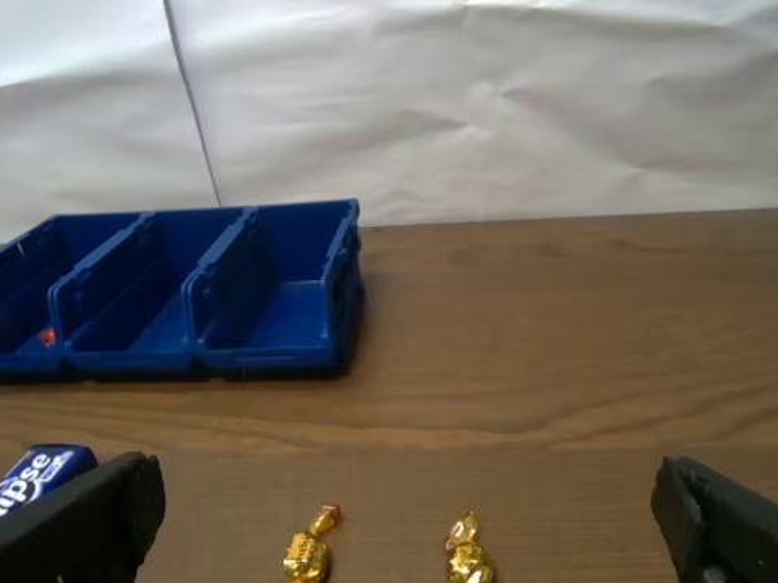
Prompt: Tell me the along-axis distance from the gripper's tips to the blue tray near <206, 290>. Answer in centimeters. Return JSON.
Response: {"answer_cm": 25.1}

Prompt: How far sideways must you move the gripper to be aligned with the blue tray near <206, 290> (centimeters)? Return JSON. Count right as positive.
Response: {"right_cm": -14.9}

